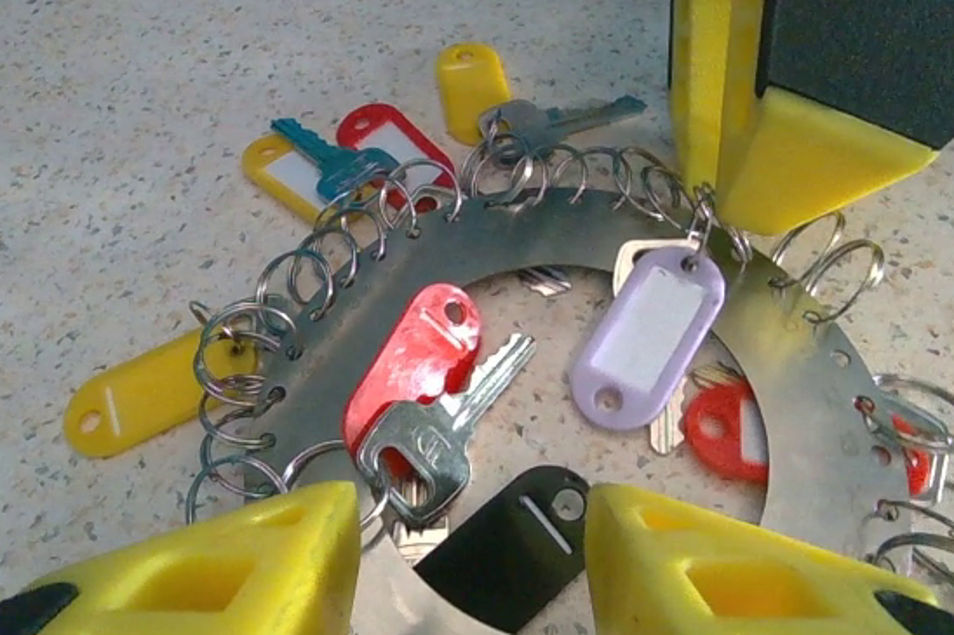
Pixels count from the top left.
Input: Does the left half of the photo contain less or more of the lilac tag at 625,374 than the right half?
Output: less
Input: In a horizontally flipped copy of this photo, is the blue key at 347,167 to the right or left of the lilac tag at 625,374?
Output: right
